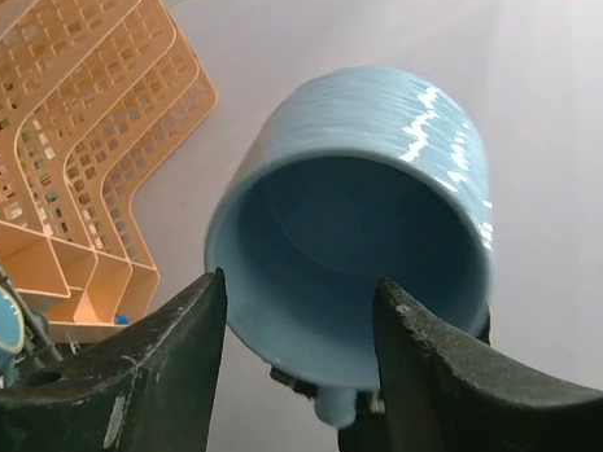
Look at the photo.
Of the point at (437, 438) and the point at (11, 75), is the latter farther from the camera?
yes
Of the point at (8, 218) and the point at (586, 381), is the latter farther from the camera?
yes
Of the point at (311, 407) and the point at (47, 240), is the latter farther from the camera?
no
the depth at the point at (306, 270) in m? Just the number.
0.203
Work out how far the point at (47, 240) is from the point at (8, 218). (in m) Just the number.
0.051
